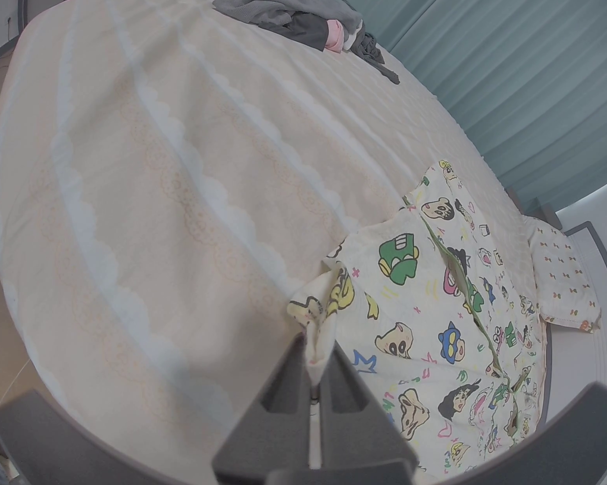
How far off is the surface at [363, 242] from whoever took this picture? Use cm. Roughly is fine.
15 centimetres
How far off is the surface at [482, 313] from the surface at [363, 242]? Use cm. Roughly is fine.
22 centimetres
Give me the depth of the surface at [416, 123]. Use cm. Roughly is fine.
37 centimetres
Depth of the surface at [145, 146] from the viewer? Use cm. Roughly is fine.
10 centimetres
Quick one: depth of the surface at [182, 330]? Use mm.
87 millimetres
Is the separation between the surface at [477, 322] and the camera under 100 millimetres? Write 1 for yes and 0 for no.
0
